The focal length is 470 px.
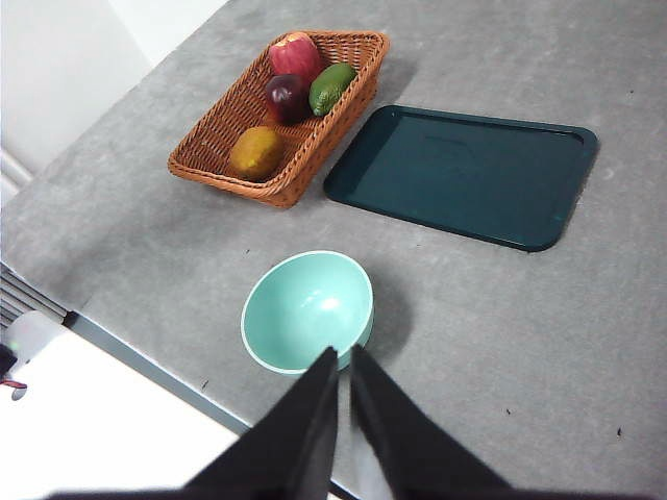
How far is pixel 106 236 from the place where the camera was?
2.074ft

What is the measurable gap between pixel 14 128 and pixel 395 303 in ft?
4.16

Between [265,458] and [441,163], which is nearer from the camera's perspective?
[265,458]

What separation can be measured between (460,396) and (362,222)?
8.46 inches

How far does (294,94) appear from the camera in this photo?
60.0 centimetres

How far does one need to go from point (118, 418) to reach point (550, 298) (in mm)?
416

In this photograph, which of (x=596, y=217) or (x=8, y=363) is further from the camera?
(x=8, y=363)

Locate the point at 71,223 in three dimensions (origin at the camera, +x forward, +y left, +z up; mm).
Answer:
(674, 386, 36)

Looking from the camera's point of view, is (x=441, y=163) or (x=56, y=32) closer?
(x=441, y=163)

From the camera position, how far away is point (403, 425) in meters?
0.08

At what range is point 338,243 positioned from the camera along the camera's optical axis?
50.8 cm

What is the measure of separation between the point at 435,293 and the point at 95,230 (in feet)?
1.57

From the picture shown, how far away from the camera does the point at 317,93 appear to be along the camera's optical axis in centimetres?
58.9

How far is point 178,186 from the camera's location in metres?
0.65

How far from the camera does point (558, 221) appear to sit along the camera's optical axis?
1.438ft

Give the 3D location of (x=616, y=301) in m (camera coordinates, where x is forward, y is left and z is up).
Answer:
(0.384, -0.223, -0.043)

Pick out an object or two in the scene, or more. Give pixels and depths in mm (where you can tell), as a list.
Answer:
- orange fruit (255, 153): 547 mm
- wicker basket (224, 156)
- mint bowl (307, 310): 445 mm
- tabletop (500, 324): 401 mm

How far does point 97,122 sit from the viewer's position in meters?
0.83
